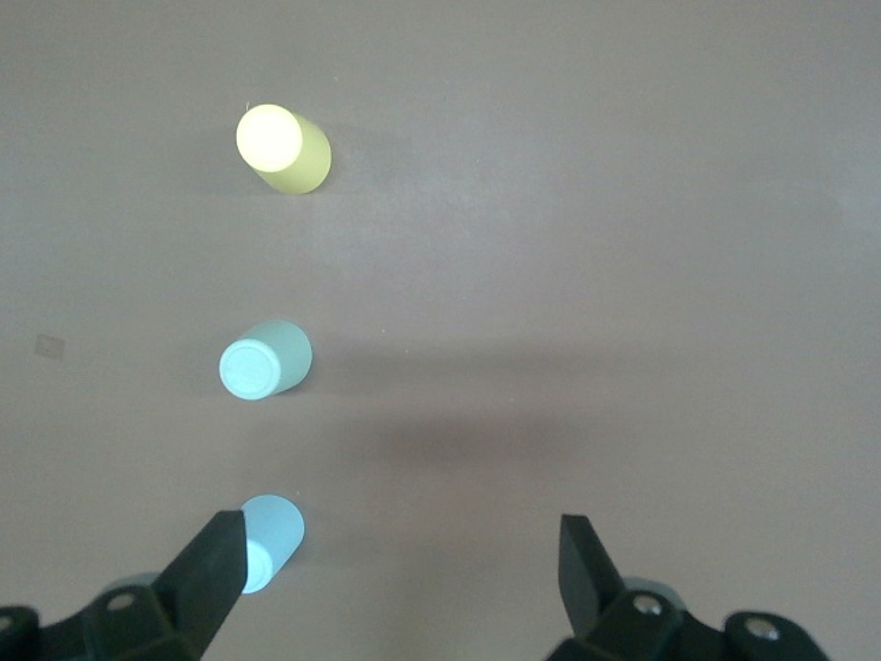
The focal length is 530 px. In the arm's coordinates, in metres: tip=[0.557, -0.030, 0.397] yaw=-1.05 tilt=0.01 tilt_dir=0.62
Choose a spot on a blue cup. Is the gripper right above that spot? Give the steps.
Blue cup: pixel (267, 361)
Going straight down, the gripper lands at: (430, 350)
Error right in the image ≈ -0.145 m
Error up in the image ≈ 0.002 m
Image right, in the arm's axes = (cos(yaw), sin(yaw)) = (cos(-1.05), sin(-1.05)) = (0.498, -0.867)
Image up, in the arm's axes = (-sin(yaw), cos(yaw)) = (0.867, 0.498)
Move = error right × image right + error up × image up = -0.145 × (0.498, -0.867) + 0.002 × (0.867, 0.498) = (-0.070, 0.127) m
New position = tip + move = (0.557, -0.030) + (-0.070, 0.127) = (0.487, 0.097) m
Distance to move = √((-0.070)² + 0.127²) = 0.145 m
Lined up (within 0.02 m)? 0.145 ≥ 0.02, so no
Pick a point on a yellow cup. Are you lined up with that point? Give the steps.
Yellow cup: pixel (280, 143)
Going straight down, the gripper lands at: (430, 350)
Error right in the image ≈ -0.125 m
Error up in the image ≈ 0.192 m
Image right, in the arm's axes = (cos(yaw), sin(yaw)) = (cos(-1.05), sin(-1.05)) = (0.498, -0.867)
Image up, in the arm's axes = (-sin(yaw), cos(yaw)) = (0.867, 0.498)
Move = error right × image right + error up × image up = -0.125 × (0.498, -0.867) + 0.192 × (0.867, 0.498) = (0.104, 0.204) m
New position = tip + move = (0.557, -0.030) + (0.104, 0.204) = (0.661, 0.174) m
Distance to move = √(0.104² + 0.204²) = 0.229 m
Lined up (within 0.02 m)? 0.229 ≥ 0.02, so no
